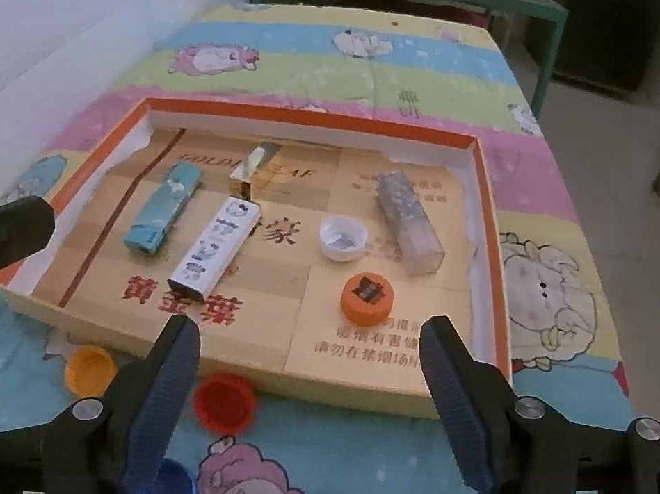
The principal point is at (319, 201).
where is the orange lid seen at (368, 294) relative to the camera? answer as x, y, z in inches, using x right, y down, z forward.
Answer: (1.2, 1.9, 9.3)
